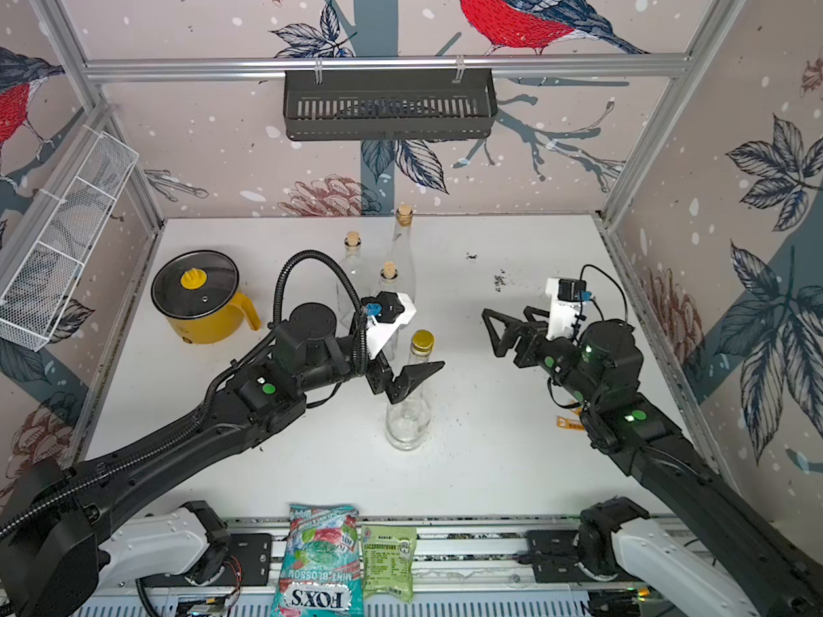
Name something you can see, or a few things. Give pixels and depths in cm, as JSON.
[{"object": "yellow pot with glass lid", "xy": [200, 302], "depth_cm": 92.1}, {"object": "black hanging wire shelf", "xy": [316, 109], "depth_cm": 94.9}]
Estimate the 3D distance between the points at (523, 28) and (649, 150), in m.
0.44
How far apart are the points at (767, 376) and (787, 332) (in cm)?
9.3
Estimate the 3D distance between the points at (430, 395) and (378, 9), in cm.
71.1
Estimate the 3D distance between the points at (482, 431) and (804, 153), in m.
0.65
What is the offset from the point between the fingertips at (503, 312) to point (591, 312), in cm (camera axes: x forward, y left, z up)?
-12.2, -8.6, 1.3
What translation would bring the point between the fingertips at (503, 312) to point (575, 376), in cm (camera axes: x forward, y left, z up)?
-14.1, -5.6, -7.3
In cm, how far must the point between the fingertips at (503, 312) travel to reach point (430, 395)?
18.9
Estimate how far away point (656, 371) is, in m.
0.96
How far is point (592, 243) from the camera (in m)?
1.21
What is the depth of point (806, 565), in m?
0.43
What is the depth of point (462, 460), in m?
0.85
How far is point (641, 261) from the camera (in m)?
1.14
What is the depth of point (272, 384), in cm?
58.1
